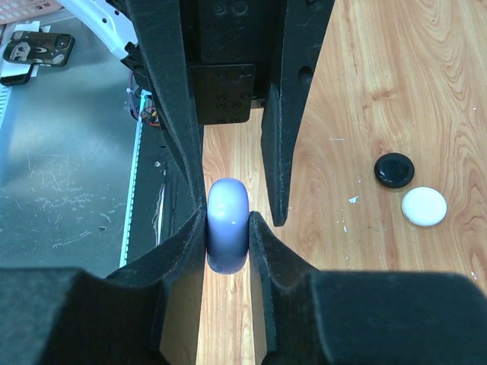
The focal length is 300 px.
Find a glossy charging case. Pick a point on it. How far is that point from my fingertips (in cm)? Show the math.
Where the fingertips would meet: pixel (228, 219), depth: about 14.9 cm
Glossy charging case: pixel (227, 238), depth: about 13.1 cm
Forward = object depth - fingertip depth = 13.1 - 14.9 = -1.8 cm
Right of the fingertips: about 0.0 cm
Down from the fingertips: about 0.6 cm
Distance = sqrt(forward^2 + right^2 + down^2) = sqrt((-1.8)^2 + 0.0^2 + 0.6^2) = 1.9 cm
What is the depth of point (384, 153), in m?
0.415
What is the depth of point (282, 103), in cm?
14.6
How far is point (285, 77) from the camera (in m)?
0.142
